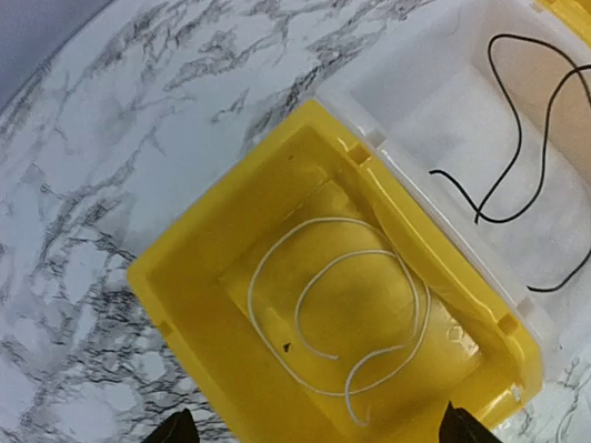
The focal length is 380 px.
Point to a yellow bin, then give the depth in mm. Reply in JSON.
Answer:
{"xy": [202, 331], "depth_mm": 170}

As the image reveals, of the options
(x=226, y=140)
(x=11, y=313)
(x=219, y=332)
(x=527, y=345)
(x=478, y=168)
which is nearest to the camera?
(x=527, y=345)

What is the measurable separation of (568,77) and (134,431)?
356mm

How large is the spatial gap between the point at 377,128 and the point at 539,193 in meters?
0.124

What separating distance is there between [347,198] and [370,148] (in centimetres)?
7.7

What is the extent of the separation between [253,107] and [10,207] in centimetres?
27.4

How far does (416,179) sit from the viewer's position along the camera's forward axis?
0.139m

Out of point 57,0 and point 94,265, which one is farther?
point 57,0

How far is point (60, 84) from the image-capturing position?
31.4 centimetres

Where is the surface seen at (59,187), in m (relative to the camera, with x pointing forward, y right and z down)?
(0.289, -0.210, -0.032)

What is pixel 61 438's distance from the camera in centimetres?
25.4

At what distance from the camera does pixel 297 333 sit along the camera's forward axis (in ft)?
0.707

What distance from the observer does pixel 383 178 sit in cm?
14.2

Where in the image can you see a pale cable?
(298, 308)

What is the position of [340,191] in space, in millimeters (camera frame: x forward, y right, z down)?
(222, 27, -18)

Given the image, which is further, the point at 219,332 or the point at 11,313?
the point at 11,313

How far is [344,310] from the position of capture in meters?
0.211

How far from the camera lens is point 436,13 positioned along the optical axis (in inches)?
5.84

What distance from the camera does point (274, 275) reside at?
0.224 meters
